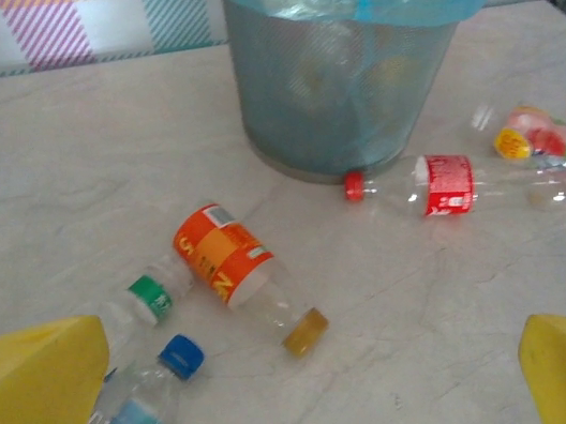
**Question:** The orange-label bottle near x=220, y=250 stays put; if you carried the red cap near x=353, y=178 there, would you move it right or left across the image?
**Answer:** left

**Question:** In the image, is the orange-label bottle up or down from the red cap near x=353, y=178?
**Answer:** down

